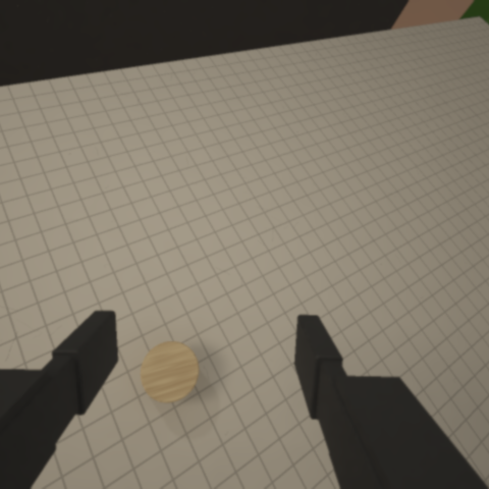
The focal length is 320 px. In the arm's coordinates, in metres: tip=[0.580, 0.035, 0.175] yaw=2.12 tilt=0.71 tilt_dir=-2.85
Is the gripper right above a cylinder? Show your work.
Cylinder: pixel (169, 372)
Where the gripper would land if lowered vertically: (181, 370)
Error right in the image ≈ -0.008 m
Error up in the image ≈ -0.002 m
Image right, in the arm's axes = (cos(yaw), sin(yaw)) = (cos(2.12), sin(2.12)) = (-0.522, 0.853)
Image up, in the arm's axes = (-sin(yaw), cos(yaw)) = (-0.853, -0.522)
Move = error right · image right + error up · image up = -0.008 · (-0.522, 0.853) + (-0.002) · (-0.853, -0.522) = (0.006, -0.006) m
Target = tip + move = (0.580, 0.035) + (0.006, -0.006) = (0.586, 0.029) m
Distance to move = √(0.006² + (-0.006)²) = 0.008 m
Lined up (within 0.02 m)? 0.008 < 0.02, so yes
